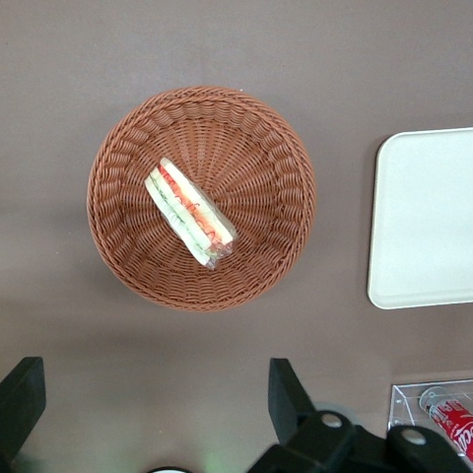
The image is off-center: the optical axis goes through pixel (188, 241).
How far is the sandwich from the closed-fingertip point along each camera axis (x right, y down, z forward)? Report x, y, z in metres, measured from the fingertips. (0.015, -0.087, 0.291)
